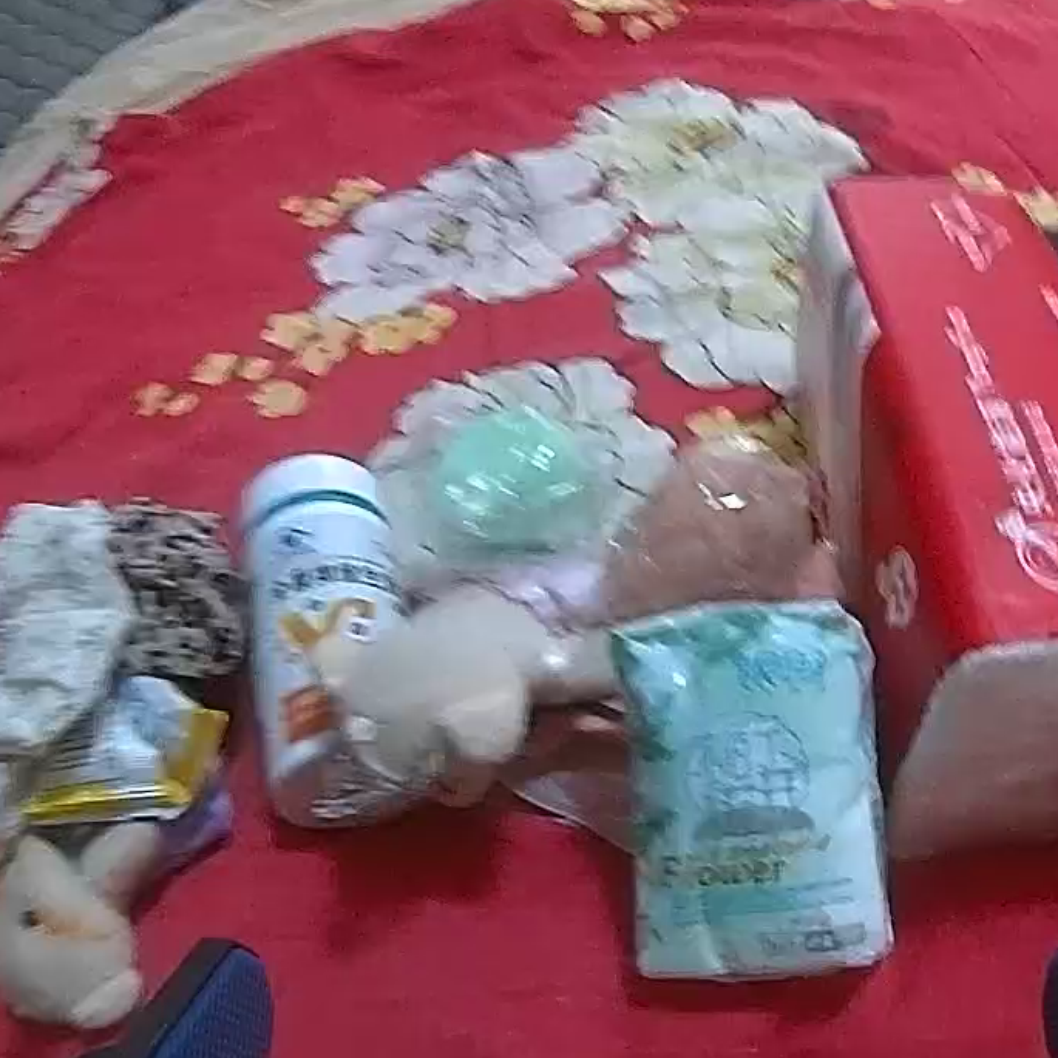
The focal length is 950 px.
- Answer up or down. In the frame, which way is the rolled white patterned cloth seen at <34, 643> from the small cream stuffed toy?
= up
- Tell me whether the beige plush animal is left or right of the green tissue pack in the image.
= left
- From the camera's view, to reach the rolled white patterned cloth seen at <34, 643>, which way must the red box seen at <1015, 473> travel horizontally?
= left
